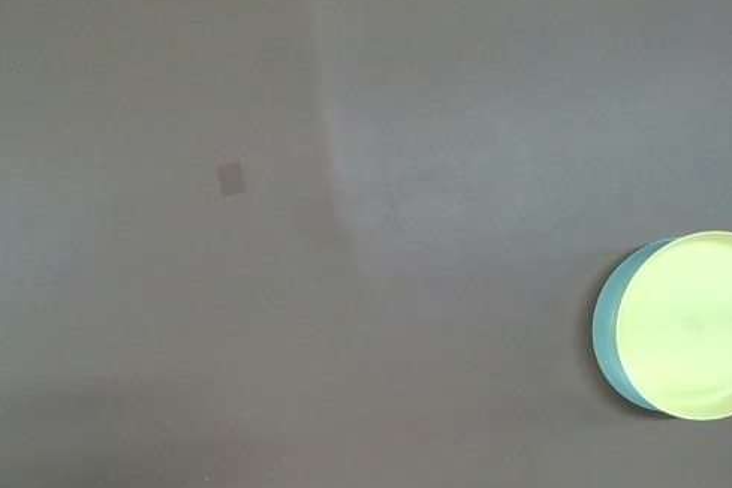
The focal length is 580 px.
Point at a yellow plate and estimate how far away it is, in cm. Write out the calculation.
Pixel: (690, 321)
Opposite edges: (690, 235), (690, 418)
Apparent size = 418 - 235 = 183 px
Physical size: about 18.2 cm
Distance from the camera = focal length * physical size / apparent size = 580 * 18.2 / 183 = 57.7 cm
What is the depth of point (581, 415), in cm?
60.5
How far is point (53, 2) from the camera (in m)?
0.548
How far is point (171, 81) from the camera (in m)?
0.559
